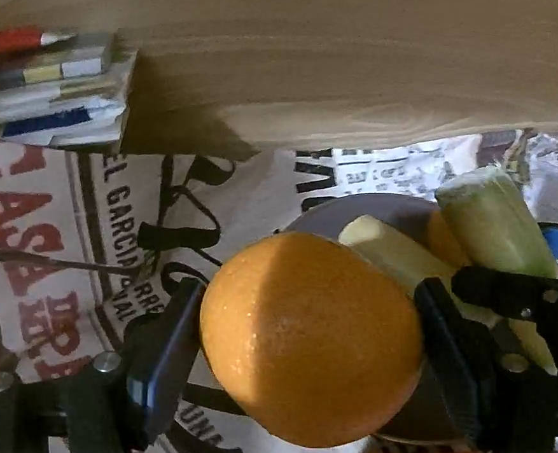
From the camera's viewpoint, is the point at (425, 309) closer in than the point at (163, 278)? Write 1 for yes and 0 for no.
1

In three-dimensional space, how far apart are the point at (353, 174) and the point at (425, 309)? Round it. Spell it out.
ten inches

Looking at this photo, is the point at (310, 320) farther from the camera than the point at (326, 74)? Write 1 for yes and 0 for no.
0

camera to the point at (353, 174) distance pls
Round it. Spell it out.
fourteen inches

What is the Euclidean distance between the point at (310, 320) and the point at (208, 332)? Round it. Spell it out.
one inch

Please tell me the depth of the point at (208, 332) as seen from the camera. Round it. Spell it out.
four inches

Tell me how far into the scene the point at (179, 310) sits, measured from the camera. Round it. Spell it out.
four inches

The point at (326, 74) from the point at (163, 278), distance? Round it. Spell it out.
eight inches

